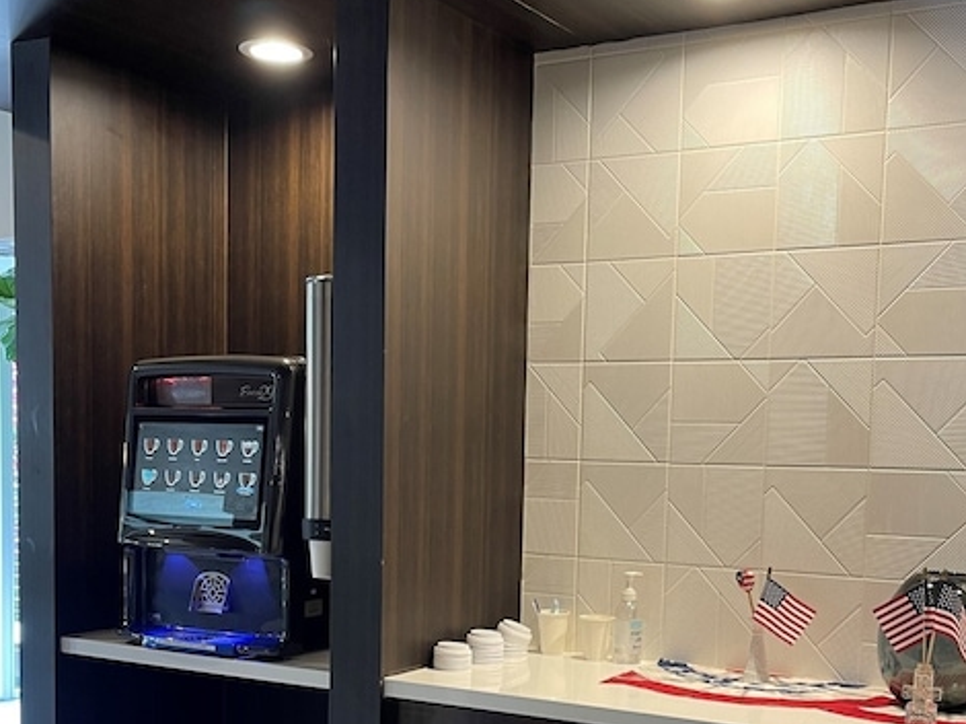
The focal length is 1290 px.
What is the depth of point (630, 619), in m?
3.139
